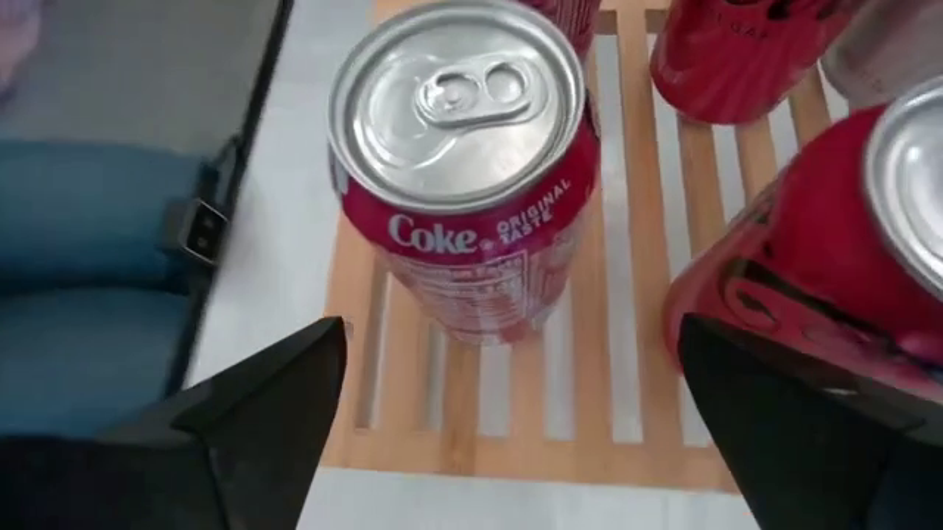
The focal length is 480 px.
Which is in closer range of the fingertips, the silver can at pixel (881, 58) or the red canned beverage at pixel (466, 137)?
The red canned beverage
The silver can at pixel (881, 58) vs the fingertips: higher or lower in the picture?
Higher
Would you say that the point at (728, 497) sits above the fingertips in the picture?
No
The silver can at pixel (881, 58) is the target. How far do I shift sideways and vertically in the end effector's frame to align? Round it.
Right by 6in, up by 3in
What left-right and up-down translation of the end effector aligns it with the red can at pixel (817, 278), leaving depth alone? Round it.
Right by 2in, up by 1in
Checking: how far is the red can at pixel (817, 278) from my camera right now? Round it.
Approx. 4in
